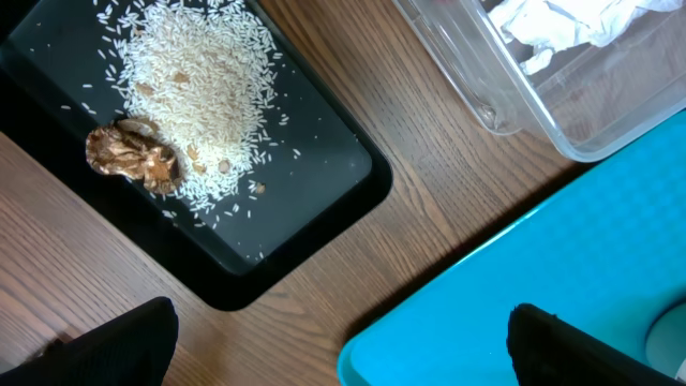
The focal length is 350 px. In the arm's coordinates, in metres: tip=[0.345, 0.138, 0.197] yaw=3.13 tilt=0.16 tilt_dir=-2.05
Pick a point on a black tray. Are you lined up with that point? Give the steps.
Black tray: pixel (327, 187)
Spot straight below the gripper: (326, 159)
Offset right in the image ≈ 0.000 m
Offset up in the image ≈ -0.024 m
Image right, in the arm's axes = (cos(yaw), sin(yaw)) = (cos(3.13), sin(3.13)) = (-1.000, 0.012)
Image up, in the arm's axes = (-sin(yaw), cos(yaw)) = (-0.012, -1.000)
Move = offset right · image right + offset up · image up = 0.000 · (-1.000, 0.012) + (-0.024) · (-0.012, -1.000) = (0.000, 0.024) m
New position = tip + move = (0.345, 0.138) + (0.000, 0.024) = (0.345, 0.162) m
Distance to move = √(0.000² + 0.024²) = 0.024 m
Lined up (within 0.02 m)? 0.024 ≥ 0.02, so no
